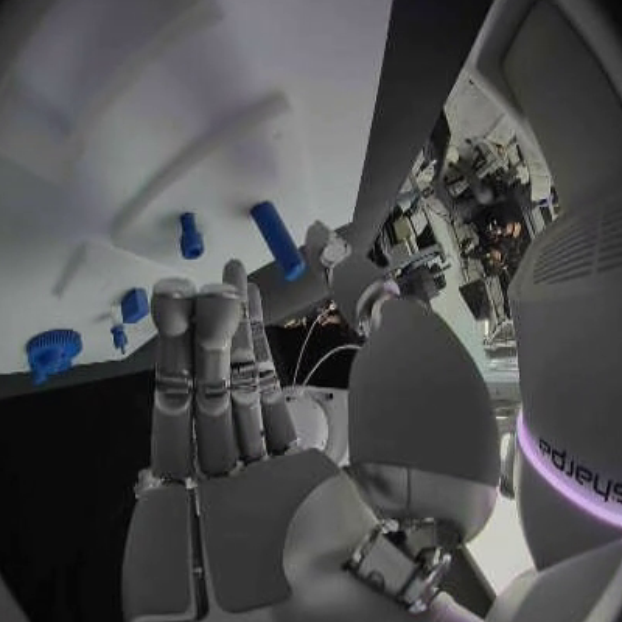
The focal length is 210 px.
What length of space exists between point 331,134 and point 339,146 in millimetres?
14

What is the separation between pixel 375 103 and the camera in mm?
99

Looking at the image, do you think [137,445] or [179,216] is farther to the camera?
[137,445]

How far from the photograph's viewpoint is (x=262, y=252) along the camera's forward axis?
210mm

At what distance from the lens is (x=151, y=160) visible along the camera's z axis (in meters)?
0.069

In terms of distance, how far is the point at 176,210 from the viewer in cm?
9.7

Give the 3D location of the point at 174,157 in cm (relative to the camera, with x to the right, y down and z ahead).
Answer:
(-6.1, -5.7, 7.5)

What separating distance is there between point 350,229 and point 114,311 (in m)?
0.280

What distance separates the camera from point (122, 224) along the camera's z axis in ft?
0.268

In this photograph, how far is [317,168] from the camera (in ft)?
0.437

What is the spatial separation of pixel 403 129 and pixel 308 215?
0.326 ft

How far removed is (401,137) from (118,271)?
223 mm

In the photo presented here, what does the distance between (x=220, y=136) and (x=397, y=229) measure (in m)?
1.442

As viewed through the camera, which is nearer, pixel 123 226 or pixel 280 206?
pixel 123 226

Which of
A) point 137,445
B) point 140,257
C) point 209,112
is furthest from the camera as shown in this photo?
point 137,445

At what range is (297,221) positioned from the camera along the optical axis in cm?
18.7

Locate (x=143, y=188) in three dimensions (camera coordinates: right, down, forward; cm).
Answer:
(-8.2, -5.0, 7.8)

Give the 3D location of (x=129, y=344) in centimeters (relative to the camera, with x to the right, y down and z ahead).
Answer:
(-26.0, 3.4, 23.1)

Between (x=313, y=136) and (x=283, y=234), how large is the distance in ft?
0.171

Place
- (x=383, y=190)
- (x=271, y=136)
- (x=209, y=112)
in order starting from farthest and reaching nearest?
(x=383, y=190) → (x=271, y=136) → (x=209, y=112)

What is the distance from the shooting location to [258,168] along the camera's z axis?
10.7 centimetres

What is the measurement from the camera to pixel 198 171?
8.5 cm

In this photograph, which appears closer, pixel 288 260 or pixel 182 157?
pixel 182 157
